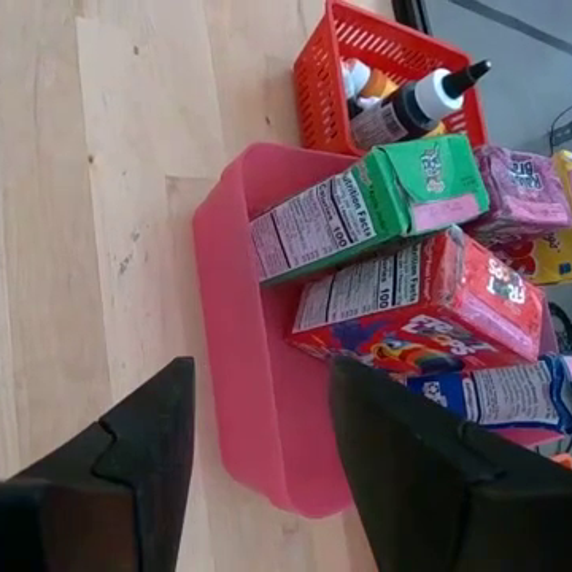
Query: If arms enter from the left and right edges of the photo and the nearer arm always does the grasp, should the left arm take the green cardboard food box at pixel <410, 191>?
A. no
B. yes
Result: A.
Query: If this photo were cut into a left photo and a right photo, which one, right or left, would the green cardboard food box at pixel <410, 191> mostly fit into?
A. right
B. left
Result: A.
